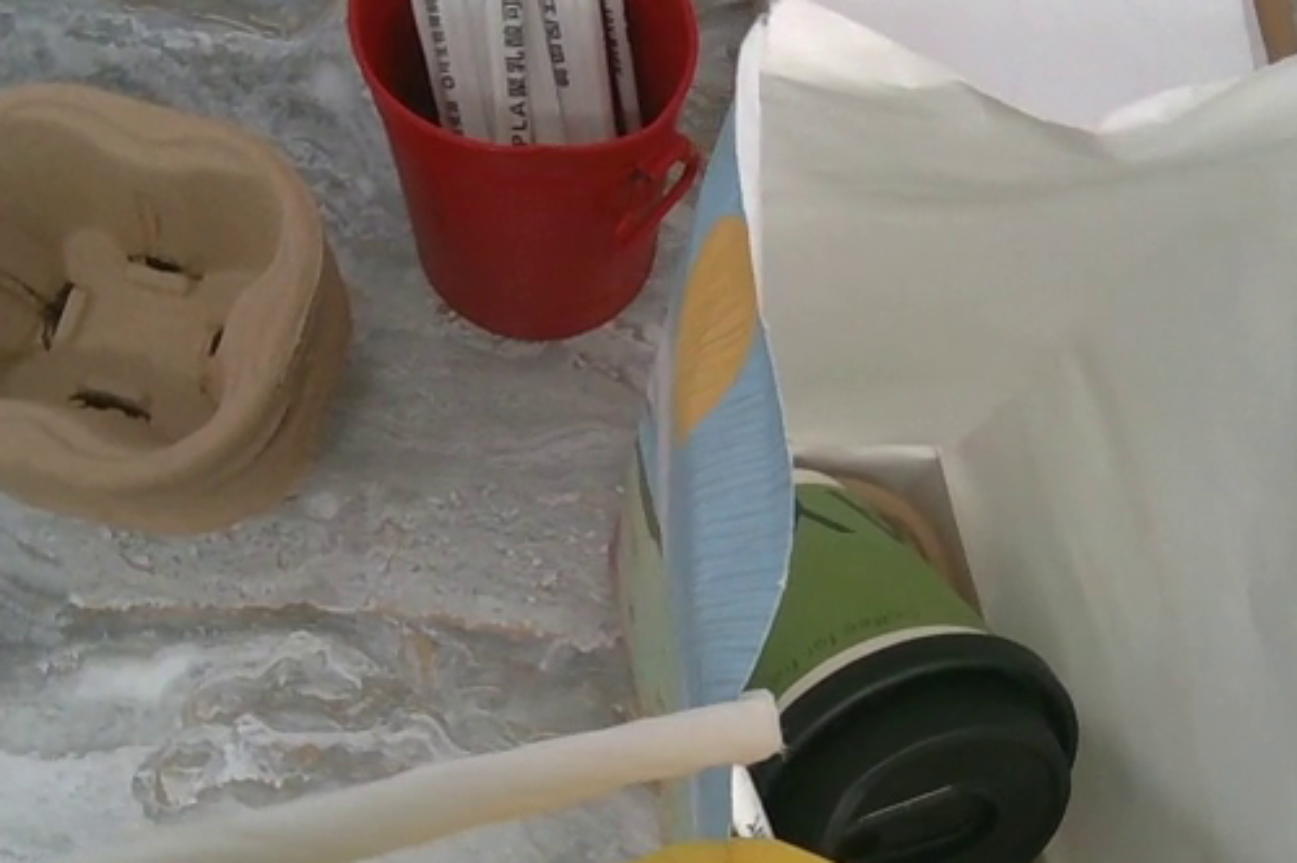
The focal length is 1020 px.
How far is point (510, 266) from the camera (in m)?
0.334
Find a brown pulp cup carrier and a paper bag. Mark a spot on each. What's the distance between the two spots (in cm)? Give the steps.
Brown pulp cup carrier: at (107, 297), depth ≈ 29.9 cm
Paper bag: at (1222, 609), depth ≈ 22.3 cm
Gap across the image ≈ 30.3 cm
Depth gap = 29.9 - 22.3 = 7.6 cm
Distance = sqrt(gap across the image^2 + depth gap^2) = sqrt(30.3^2 + 7.6^2) = 31.2 cm
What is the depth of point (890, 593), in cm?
25.5
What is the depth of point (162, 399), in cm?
29.5
